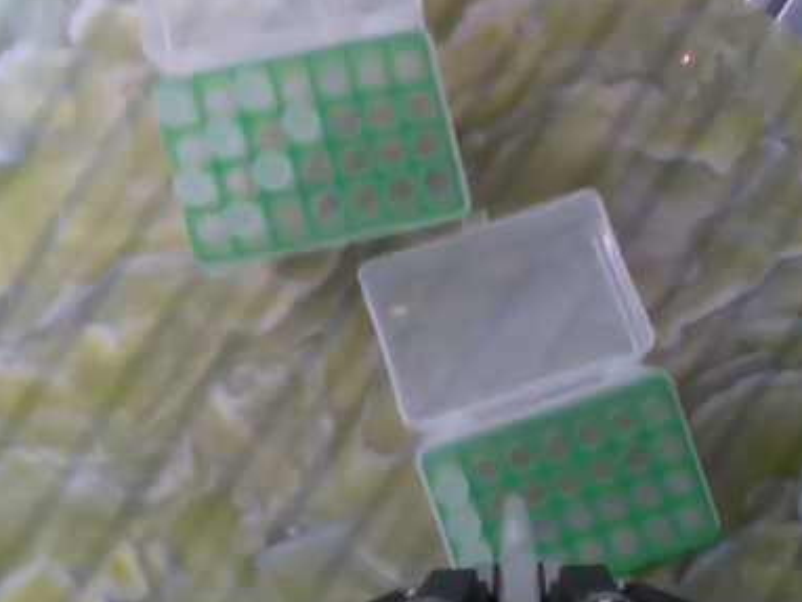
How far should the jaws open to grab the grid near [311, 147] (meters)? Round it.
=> about 0.08 m
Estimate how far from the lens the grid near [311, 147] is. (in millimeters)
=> about 415 mm
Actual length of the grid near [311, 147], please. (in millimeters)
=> about 121 mm
